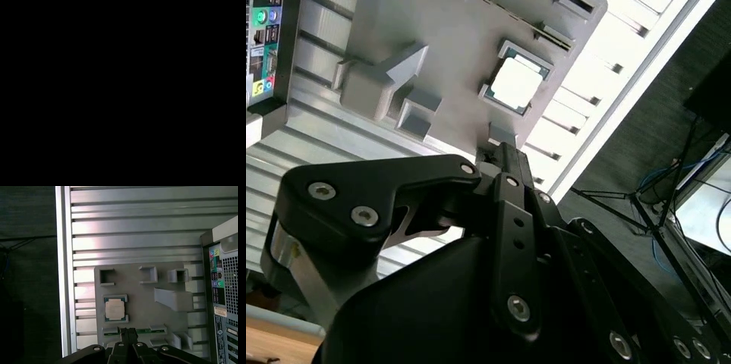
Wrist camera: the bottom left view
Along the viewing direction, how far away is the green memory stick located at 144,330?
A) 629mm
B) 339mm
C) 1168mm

B)

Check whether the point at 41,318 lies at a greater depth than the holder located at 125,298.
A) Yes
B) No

A)

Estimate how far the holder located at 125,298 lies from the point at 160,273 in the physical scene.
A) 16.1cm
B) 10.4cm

B)

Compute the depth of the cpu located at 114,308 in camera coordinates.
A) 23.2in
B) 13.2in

B)

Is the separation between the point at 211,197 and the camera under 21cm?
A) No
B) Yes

A)

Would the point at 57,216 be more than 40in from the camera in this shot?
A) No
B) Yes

A)

